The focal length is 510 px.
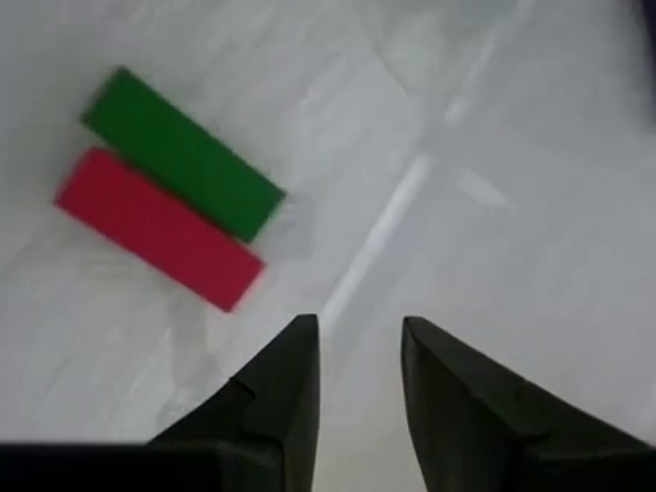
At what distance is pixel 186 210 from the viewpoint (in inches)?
7.48

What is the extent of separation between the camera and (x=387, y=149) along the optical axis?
0.219 metres

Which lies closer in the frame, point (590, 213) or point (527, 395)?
point (527, 395)

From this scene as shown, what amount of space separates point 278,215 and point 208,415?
15.0 centimetres

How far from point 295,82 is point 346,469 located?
0.566 ft

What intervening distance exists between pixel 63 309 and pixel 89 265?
0.065 ft

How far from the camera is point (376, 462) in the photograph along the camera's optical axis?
24.0cm

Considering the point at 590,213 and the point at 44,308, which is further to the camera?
the point at 590,213

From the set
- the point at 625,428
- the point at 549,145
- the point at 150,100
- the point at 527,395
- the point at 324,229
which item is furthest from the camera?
the point at 625,428

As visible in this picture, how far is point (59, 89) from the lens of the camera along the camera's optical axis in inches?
7.14

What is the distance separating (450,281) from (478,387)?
167 mm

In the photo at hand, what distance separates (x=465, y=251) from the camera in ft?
0.776

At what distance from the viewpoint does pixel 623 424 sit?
0.278 m

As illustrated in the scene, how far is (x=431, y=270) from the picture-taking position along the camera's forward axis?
233mm

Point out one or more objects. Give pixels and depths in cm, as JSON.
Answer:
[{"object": "red bar", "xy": [158, 231], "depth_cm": 18.8}, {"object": "green bar", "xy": [182, 152], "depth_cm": 18.6}]

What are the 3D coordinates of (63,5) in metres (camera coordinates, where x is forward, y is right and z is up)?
(0.178, -0.094, 0.085)

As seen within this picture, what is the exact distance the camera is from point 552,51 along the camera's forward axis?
9.20 inches

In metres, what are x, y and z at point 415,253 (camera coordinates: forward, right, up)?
(0.230, 0.039, -0.003)
